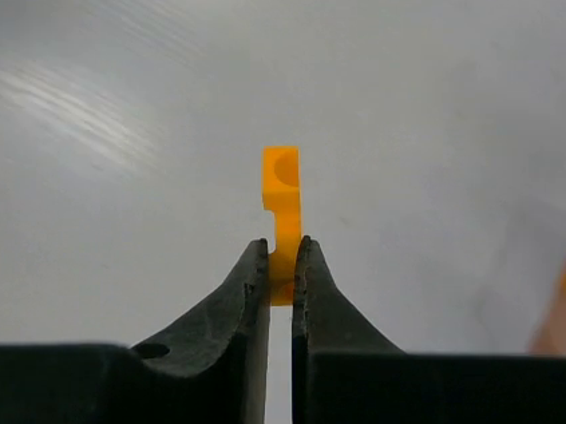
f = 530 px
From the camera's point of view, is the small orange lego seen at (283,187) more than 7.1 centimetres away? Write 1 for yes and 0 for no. 1
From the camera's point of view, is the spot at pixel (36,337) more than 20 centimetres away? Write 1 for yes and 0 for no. 1
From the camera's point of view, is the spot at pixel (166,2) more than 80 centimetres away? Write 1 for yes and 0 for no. 0
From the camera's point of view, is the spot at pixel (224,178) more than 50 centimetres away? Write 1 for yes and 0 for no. 0
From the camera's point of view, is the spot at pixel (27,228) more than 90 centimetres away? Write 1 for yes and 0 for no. 0
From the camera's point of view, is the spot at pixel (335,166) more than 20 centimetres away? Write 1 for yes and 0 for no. 1
